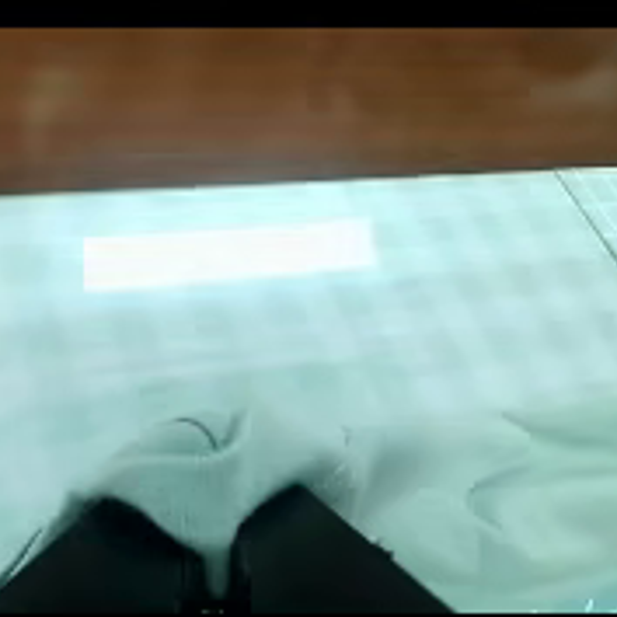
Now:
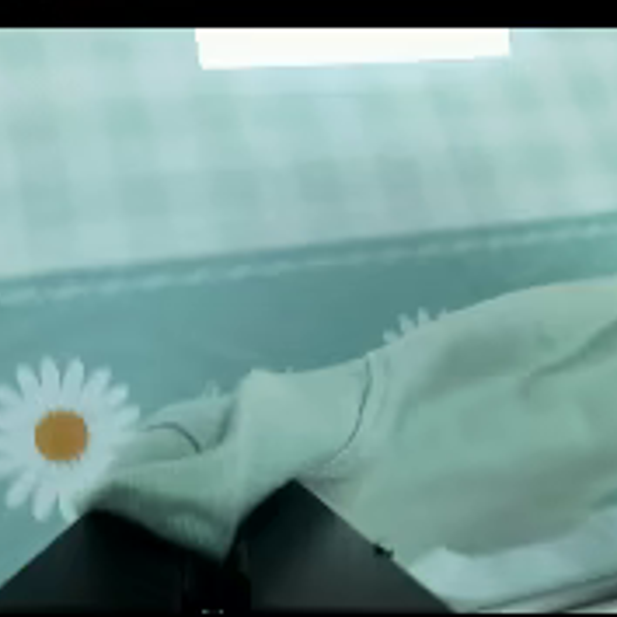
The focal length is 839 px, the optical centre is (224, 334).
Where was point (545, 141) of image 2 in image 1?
[474, 415]
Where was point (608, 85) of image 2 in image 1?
[517, 355]
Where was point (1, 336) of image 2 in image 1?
out of view
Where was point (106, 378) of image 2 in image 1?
out of view
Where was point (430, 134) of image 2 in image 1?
[367, 421]
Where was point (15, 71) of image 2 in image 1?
out of view
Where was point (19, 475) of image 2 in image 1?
out of view
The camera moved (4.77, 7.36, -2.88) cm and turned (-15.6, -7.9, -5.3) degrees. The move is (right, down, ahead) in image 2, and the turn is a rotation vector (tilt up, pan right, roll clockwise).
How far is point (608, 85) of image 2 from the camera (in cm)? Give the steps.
Match in image 1: (517, 355)
Lens distortion: small
Corrected for the turn = (517, 355) rotated by (15.6, 7.9, 5.3) degrees = (673, 152)
Disparity in y = 152 − 85 = 67 px
Pixels from centre = 152 − 334 = -182 px
Depth = (focal length × move down − pixels from centre × move ahead) / disparity = (839 × 7.36 − (-182) × (-2.88)) / 67 = (6175.04 − 524.16) / 67 = 5650.88 / 67 = 84.3 cm
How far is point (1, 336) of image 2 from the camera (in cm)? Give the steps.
Match in image 1: out of view, so can't triangulate
Estimated depth ≈ 61.5 cm
